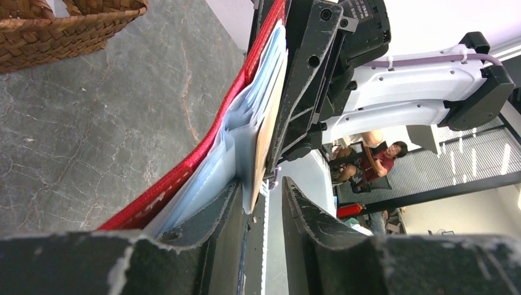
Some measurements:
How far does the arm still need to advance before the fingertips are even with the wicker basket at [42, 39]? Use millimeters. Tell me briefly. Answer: The approach depth from the fingertips to the wicker basket at [42, 39] is about 88 millimeters.
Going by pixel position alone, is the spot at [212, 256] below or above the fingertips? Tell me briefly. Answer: The spot at [212, 256] appears below the fingertips in the image.
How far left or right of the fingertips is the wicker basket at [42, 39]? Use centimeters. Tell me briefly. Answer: Measured left/right from the fingertips, the wicker basket at [42, 39] sits 14.6 centimeters to the left.
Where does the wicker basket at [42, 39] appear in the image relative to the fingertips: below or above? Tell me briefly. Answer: In the image, the wicker basket at [42, 39] is above the fingertips.
